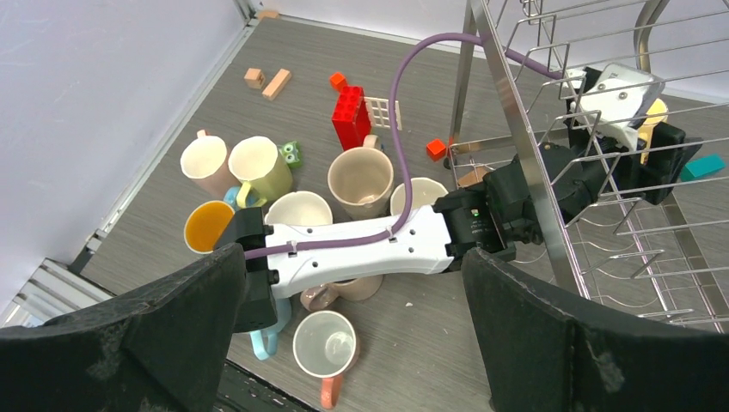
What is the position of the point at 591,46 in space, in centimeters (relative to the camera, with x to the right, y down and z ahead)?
(41.8, -29.6, 66.4)

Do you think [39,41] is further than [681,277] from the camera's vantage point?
Yes

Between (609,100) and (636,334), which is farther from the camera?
(609,100)

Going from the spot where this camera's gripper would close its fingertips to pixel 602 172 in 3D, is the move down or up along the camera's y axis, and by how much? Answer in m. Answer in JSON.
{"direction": "up", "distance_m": 0.053}

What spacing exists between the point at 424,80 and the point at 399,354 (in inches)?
20.49

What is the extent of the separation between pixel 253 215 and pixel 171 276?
0.25 metres

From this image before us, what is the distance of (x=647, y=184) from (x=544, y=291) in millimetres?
365

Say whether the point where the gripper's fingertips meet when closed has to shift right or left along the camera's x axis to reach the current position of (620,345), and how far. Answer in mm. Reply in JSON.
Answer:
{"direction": "right", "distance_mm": 46}

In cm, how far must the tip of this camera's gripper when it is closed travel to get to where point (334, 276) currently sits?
21.6

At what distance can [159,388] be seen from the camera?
8.6 centimetres

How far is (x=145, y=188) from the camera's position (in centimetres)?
75.4

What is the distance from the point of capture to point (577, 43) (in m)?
0.67

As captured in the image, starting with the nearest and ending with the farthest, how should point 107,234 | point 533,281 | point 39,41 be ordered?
point 533,281, point 39,41, point 107,234

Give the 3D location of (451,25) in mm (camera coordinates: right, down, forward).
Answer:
(185, -374, 744)

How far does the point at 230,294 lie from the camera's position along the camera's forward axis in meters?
0.13

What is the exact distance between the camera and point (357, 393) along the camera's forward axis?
0.53m

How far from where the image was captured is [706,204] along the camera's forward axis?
0.56m

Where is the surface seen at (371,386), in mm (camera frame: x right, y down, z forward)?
(17, 254, 534)

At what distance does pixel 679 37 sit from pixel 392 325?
2.128ft

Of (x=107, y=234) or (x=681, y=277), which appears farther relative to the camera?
(x=107, y=234)

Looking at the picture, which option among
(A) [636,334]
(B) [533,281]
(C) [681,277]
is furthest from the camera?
(C) [681,277]

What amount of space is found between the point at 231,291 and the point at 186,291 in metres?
0.04

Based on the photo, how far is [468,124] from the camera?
0.69 meters

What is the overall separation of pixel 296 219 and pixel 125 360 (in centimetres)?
53.7

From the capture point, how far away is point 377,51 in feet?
2.63

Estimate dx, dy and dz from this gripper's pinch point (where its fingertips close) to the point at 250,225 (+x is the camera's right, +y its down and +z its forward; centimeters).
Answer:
(-9.8, -0.5, 19.3)

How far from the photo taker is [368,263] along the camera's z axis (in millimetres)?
354
